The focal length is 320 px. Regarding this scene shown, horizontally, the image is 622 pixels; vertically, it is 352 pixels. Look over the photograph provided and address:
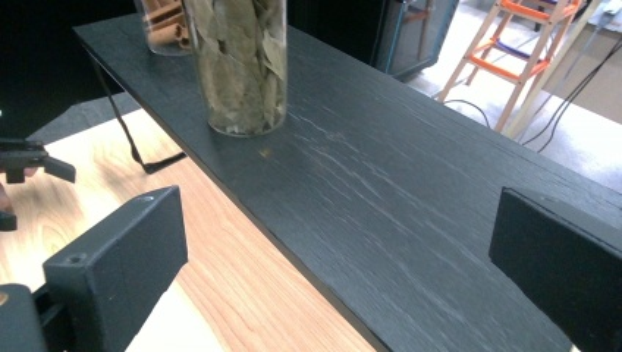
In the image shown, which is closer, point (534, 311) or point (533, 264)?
point (533, 264)

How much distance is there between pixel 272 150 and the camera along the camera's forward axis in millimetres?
241

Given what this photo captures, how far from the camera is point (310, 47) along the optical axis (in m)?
0.358

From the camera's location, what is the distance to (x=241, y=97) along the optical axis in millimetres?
230

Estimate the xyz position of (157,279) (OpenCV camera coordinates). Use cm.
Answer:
(-3.7, 2.5, 7.6)

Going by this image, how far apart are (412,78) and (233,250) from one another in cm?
184.1

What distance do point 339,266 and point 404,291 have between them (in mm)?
37

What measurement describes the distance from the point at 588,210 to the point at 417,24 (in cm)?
169.0

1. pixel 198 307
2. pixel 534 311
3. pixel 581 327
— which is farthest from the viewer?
pixel 198 307

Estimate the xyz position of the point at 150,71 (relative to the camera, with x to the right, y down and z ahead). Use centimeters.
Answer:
(-15.7, -10.3, 31.1)

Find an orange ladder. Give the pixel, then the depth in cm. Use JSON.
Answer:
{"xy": [514, 50], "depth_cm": 160.9}

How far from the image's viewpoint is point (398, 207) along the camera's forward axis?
209 millimetres

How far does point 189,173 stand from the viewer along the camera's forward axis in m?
0.507

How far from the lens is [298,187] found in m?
0.217

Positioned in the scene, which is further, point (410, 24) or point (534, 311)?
point (410, 24)

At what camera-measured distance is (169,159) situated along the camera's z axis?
1.711 feet

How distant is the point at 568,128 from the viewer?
1711 millimetres

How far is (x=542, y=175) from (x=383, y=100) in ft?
0.453
